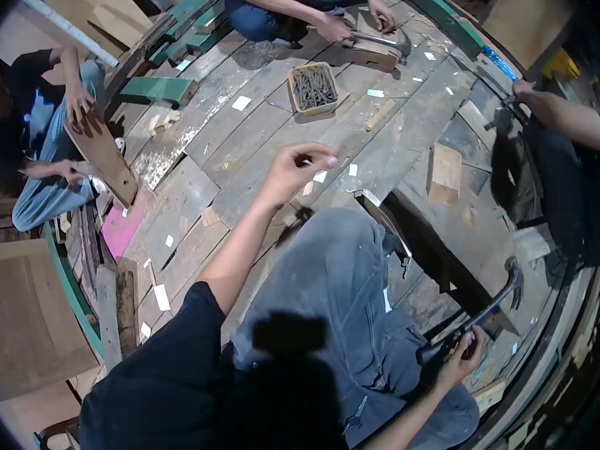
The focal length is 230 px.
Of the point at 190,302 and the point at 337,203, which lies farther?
the point at 337,203

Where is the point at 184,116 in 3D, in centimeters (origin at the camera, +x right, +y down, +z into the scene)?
(-40.0, -37.7, 66.0)

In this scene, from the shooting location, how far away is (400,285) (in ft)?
1.729

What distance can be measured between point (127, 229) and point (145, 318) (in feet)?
1.079

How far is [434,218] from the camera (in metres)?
0.406

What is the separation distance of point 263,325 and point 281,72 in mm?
712

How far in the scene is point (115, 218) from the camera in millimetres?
689

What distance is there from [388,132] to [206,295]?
1.925 ft

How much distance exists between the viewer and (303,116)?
59.1 cm

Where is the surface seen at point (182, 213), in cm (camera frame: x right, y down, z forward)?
(-35.1, -3.4, 62.2)

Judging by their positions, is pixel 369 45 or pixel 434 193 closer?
pixel 434 193

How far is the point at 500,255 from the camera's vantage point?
15.00 inches

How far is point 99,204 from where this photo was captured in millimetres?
706

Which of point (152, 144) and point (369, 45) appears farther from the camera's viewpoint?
point (152, 144)

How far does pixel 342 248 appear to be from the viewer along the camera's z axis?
0.308 m

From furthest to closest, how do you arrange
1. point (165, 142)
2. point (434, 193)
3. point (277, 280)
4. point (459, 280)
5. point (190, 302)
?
1. point (165, 142)
2. point (459, 280)
3. point (434, 193)
4. point (277, 280)
5. point (190, 302)

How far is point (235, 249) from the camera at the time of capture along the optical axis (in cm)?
33.2

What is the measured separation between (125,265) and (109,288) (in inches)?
4.99

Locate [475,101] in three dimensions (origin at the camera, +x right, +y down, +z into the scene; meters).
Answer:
(0.628, -0.431, 0.543)

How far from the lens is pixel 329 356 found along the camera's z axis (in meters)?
0.328

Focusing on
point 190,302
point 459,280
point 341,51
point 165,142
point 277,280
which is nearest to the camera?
point 190,302

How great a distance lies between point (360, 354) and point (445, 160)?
1.384 ft

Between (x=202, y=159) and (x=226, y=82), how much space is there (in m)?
0.296
